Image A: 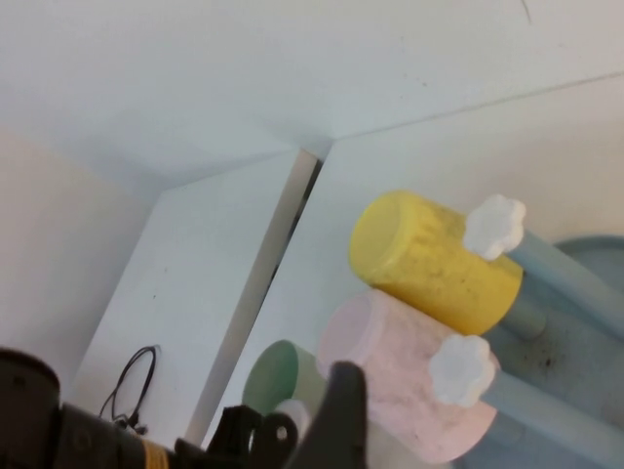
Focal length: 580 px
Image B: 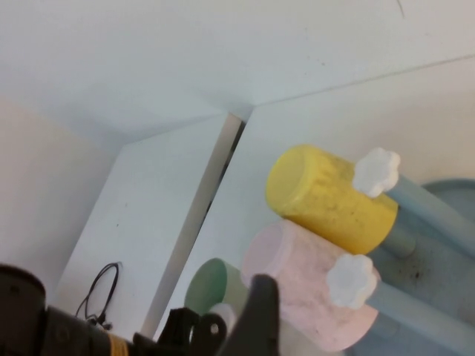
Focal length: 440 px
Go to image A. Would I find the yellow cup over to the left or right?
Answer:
right
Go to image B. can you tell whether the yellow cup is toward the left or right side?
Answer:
right
